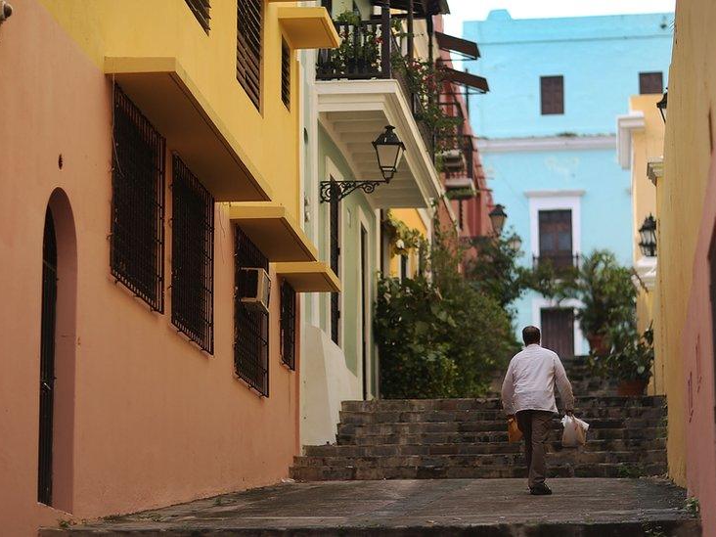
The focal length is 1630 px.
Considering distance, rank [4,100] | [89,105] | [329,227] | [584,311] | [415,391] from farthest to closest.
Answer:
[584,311], [415,391], [329,227], [89,105], [4,100]

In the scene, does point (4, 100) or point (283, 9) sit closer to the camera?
point (4, 100)

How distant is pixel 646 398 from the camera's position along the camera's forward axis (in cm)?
2055

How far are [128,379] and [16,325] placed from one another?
260cm

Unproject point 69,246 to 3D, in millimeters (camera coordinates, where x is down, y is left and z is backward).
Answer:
(-136, 1741, -9849)

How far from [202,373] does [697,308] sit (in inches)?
221

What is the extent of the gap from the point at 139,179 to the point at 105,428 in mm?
2020

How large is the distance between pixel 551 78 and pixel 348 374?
29.0 m

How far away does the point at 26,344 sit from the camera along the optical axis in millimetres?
8810

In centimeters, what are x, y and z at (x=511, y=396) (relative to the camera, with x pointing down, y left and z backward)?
(109, -131, -1391)

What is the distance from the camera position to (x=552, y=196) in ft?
160

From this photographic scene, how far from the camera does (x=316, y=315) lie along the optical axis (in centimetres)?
2070

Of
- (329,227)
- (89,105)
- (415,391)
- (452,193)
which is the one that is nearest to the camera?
(89,105)

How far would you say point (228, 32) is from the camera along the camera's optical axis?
593 inches

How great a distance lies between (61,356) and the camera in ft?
32.2

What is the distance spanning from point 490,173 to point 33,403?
40.7 meters

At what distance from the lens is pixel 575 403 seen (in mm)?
20586

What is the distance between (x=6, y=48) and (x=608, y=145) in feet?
134

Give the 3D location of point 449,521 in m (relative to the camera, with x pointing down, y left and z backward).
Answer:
(1.47, -0.53, -9.42)

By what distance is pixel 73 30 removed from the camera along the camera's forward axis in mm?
10013

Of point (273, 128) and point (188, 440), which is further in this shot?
point (273, 128)

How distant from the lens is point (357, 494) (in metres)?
14.2

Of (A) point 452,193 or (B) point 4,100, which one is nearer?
(B) point 4,100
